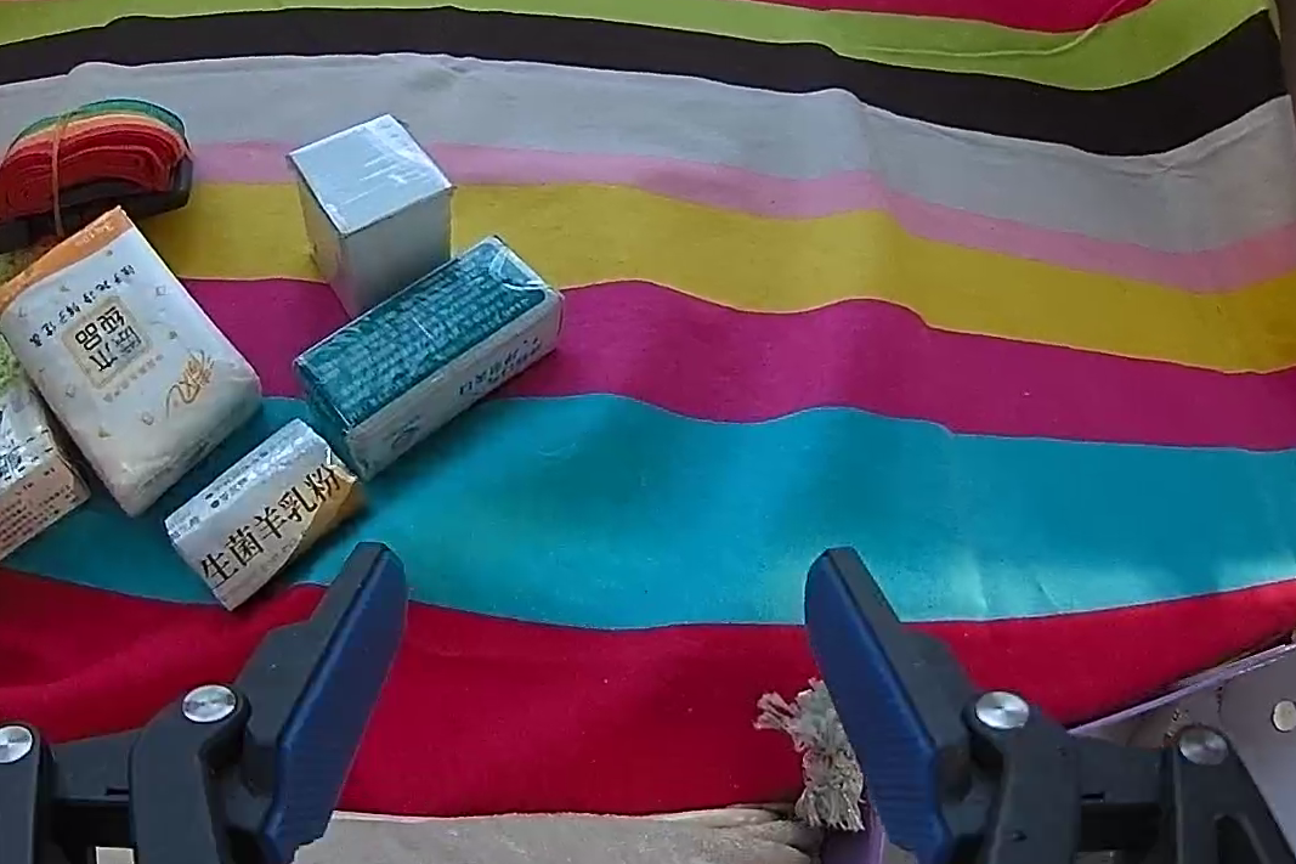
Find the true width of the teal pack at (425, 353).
36 mm.

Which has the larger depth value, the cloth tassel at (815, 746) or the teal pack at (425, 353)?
The teal pack.

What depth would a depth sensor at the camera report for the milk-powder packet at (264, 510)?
157 mm.

